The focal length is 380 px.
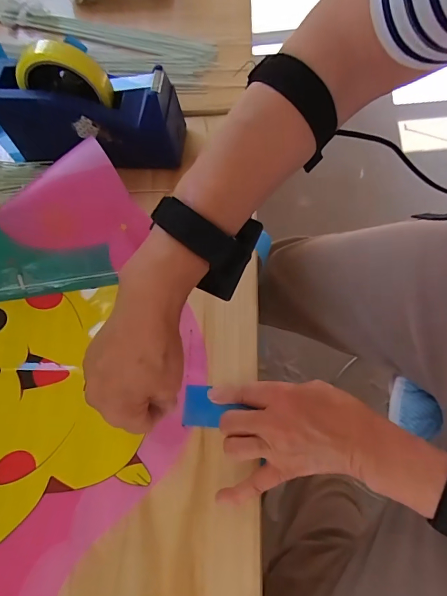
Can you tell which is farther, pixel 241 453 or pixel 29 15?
pixel 29 15

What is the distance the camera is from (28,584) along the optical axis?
0.337 metres

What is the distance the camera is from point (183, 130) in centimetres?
49.5

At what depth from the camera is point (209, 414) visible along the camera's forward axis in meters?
0.383

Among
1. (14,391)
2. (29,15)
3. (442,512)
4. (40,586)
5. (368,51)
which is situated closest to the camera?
(368,51)

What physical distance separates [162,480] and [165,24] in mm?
611

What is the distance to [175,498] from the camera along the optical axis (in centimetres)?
35.5

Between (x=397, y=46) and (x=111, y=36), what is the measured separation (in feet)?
1.679

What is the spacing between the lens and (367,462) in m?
0.293

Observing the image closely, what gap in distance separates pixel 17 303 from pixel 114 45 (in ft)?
1.310

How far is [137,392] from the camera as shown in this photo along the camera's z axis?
0.892 feet

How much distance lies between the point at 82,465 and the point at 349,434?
25.7 cm

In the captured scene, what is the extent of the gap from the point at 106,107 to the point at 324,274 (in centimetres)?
32.6

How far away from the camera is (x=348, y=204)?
99.0 centimetres

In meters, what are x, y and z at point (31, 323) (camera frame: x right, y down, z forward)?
(-0.214, 0.030, 0.434)

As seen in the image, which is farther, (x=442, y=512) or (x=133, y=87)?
(x=133, y=87)

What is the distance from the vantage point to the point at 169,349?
0.885 feet

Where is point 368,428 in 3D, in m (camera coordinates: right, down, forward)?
(0.121, 0.109, 0.307)

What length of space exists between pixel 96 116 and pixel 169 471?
38.6cm

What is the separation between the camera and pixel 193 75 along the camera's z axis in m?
0.542

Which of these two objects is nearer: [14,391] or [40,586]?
[40,586]

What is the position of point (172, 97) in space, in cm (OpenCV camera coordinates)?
(-5.9, -23.5, 46.5)

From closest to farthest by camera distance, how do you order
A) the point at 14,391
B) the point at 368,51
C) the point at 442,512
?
the point at 368,51, the point at 442,512, the point at 14,391
